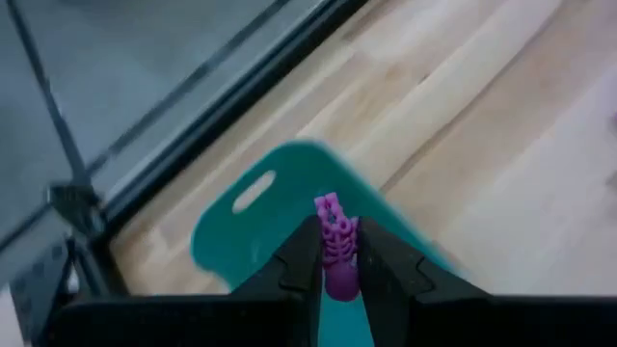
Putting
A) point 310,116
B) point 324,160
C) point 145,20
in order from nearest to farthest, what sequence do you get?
point 324,160 < point 310,116 < point 145,20

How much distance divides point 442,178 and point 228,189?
0.14 metres

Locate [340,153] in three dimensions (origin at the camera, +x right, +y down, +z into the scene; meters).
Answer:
(0.023, -0.017, 0.242)

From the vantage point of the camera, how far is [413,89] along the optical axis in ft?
0.80

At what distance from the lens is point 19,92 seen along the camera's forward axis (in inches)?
73.84

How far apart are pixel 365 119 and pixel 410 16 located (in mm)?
103

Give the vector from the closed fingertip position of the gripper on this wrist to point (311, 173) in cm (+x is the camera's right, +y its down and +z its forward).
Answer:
(-1.0, -2.1, 10.0)

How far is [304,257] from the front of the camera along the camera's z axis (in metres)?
0.07

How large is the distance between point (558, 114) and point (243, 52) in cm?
135.2

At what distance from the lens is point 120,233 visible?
0.28m

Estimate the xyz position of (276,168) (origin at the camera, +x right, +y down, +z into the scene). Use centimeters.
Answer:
(-2.2, -0.5, 19.6)

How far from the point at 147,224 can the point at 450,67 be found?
28.2 cm

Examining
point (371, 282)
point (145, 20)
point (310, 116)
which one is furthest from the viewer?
point (145, 20)

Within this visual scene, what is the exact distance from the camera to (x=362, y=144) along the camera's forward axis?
0.785 ft

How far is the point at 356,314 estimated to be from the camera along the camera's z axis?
19.9 cm

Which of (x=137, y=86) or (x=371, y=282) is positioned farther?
(x=137, y=86)

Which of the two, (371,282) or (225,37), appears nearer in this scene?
(371,282)

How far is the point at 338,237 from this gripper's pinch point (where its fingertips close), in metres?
0.01

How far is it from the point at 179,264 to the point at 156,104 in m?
1.47

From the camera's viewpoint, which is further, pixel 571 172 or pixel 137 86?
pixel 137 86

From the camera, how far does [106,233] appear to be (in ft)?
0.86

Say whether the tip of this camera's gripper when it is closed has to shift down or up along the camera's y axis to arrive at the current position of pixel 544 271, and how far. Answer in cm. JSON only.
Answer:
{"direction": "down", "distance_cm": 3.6}

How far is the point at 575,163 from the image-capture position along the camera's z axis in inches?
7.64

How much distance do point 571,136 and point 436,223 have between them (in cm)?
10.3

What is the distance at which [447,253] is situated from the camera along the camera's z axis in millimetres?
198

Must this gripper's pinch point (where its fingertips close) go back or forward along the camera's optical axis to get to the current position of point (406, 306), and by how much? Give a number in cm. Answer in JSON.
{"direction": "back", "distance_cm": 4.8}

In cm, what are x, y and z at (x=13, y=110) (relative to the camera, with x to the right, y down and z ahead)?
(-176.6, -39.1, 183.2)
